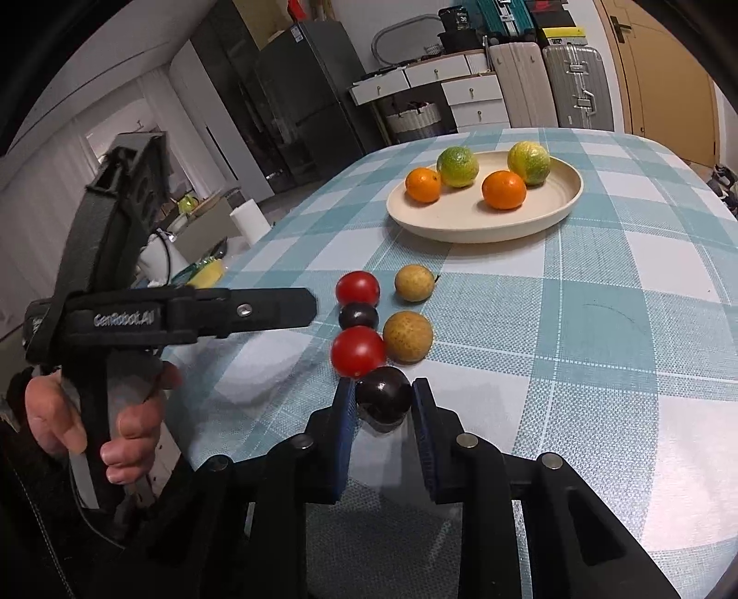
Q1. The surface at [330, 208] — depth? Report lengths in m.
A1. Approx. 0.426 m.

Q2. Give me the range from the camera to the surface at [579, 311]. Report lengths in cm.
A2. Approx. 14.5 cm.

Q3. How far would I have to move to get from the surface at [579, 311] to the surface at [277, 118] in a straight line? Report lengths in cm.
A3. Approx. 278.3 cm.

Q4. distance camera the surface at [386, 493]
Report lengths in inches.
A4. Approx. 4.6 in.

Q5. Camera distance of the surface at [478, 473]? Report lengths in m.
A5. Approx. 0.060 m.

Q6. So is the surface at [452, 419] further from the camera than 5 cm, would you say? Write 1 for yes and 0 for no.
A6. 1

